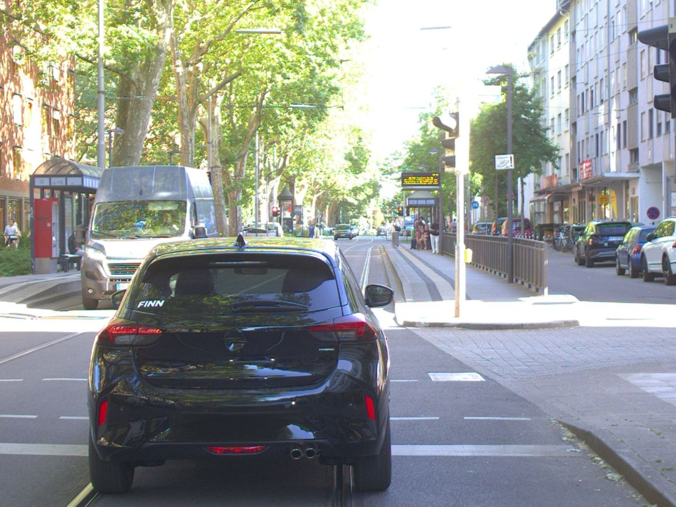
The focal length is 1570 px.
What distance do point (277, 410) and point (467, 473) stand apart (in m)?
2.09

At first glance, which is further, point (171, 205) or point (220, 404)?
point (171, 205)

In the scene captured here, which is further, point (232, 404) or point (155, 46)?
point (155, 46)

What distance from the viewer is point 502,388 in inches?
573

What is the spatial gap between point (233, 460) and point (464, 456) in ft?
8.77

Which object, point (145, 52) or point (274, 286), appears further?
point (145, 52)

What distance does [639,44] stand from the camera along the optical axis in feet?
248

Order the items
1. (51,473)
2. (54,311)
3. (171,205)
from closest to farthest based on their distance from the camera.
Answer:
(51,473) → (54,311) → (171,205)

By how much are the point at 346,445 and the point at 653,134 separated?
6499cm

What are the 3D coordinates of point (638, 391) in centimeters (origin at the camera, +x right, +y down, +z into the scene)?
(270, 123, 1407)

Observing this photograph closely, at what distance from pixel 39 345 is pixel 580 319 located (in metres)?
7.70

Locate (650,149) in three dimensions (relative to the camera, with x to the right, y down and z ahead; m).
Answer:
(14.71, -4.86, 73.87)

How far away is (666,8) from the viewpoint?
67.5 m

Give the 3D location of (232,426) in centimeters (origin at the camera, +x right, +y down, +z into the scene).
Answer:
(-54, 89, 806)

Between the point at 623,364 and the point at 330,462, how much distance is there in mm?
8570

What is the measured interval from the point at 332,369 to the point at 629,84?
73796 mm

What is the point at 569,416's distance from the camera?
12.5 m

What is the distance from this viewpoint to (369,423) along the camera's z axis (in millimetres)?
8196

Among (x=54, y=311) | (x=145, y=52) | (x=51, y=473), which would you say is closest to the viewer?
(x=51, y=473)

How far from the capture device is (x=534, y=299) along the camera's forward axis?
27.2 meters

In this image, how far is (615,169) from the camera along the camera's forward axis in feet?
243

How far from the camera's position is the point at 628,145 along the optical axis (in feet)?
263

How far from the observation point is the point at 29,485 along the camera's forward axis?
919cm
